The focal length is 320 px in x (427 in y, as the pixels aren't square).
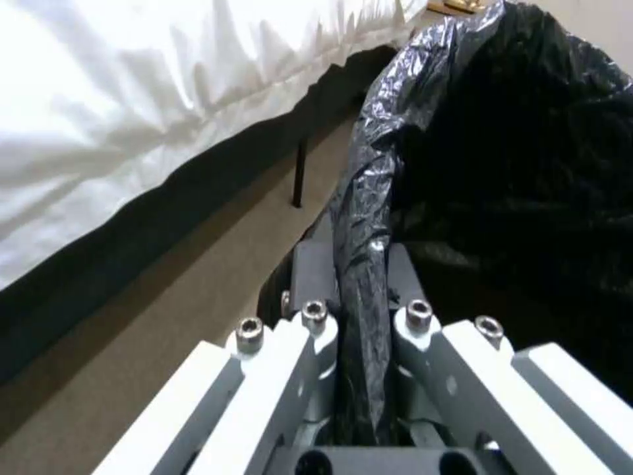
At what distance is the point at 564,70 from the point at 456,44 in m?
0.06

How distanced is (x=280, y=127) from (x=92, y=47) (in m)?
0.44

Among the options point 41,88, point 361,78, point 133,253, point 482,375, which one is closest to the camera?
point 482,375

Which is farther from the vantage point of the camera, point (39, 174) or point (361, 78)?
point (361, 78)

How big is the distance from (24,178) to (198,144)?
7.11 inches

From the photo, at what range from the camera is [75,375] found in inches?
20.57

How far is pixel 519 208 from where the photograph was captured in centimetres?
18.6

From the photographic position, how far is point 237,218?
0.88m

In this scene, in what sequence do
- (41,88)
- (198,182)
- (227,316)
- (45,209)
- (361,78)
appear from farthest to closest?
(361,78) > (227,316) > (198,182) > (45,209) > (41,88)

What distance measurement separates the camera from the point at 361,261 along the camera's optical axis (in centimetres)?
10.3

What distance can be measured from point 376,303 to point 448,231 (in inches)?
4.80

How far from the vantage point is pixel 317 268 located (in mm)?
111

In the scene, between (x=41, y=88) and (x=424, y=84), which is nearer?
(x=424, y=84)

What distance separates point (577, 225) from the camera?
0.574ft

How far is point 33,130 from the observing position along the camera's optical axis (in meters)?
0.21

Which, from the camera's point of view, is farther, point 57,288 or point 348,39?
point 348,39

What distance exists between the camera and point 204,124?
376 millimetres

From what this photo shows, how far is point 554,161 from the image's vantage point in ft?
0.57

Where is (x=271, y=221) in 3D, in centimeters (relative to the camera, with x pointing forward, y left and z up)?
(89.9, 12.5, 3.1)

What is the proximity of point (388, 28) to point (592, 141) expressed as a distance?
98.7cm

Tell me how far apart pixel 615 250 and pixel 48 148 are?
0.35 metres

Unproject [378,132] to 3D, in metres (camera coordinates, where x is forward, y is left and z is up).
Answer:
(0.123, -0.024, 0.030)

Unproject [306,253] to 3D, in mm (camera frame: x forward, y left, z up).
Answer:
(117, 3, -5)
